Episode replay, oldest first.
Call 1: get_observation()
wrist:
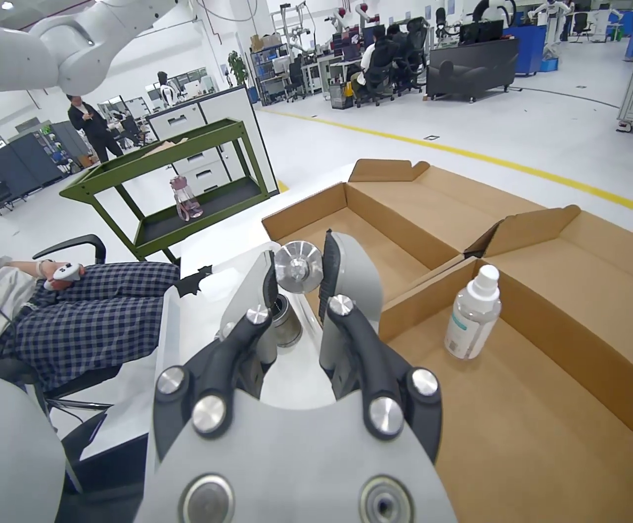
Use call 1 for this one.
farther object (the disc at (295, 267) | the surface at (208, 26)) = the surface at (208, 26)
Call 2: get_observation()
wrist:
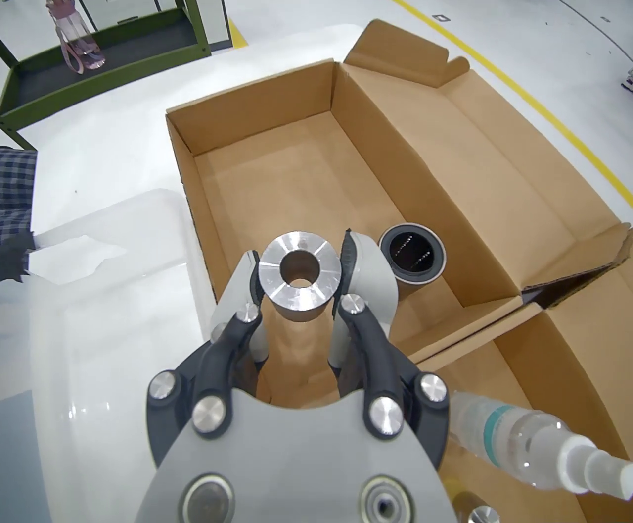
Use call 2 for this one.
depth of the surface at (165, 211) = 18.8 cm
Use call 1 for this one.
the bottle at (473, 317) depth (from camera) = 21.6 cm
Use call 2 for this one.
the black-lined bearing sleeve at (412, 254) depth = 20.0 cm
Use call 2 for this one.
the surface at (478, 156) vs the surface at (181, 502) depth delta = 22.9 cm
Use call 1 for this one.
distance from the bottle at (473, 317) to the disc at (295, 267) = 19.6 cm
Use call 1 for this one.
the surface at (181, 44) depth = 518.1 cm
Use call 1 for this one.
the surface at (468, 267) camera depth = 29.7 cm
